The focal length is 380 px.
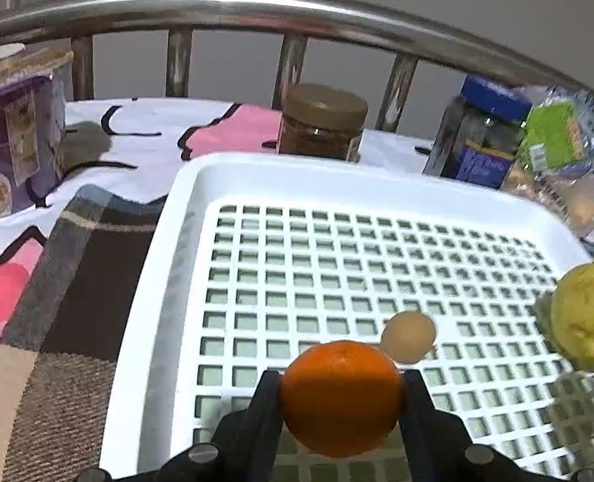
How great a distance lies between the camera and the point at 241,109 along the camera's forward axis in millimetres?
421

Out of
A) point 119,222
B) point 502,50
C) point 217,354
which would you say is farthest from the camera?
point 502,50

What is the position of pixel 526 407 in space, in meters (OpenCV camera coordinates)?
(0.121, 0.087, 0.163)

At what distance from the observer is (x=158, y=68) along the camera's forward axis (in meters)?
1.356

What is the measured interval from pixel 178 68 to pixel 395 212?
34.1cm

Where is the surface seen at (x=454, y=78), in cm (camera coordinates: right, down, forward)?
(60.6, -66.9, 134.5)

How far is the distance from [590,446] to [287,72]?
1.579 ft

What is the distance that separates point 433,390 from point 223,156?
20.0 cm

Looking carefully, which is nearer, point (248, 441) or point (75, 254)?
point (248, 441)

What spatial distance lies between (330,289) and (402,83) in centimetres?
36.5

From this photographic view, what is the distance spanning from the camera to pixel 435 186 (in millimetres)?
278

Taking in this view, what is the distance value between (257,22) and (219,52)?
43.15 inches

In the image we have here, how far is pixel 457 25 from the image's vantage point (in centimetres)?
127.9

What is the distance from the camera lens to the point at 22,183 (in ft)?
0.775

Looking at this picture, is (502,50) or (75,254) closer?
(75,254)

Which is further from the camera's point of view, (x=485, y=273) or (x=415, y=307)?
(x=485, y=273)

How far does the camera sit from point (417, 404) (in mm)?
91

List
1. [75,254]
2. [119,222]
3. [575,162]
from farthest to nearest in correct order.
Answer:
[575,162] → [119,222] → [75,254]

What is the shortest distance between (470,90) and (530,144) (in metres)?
0.097

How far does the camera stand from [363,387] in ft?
0.321

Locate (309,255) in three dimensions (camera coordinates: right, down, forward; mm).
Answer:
(7, 9, 230)

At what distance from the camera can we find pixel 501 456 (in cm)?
6.4

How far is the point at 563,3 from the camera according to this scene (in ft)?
3.709
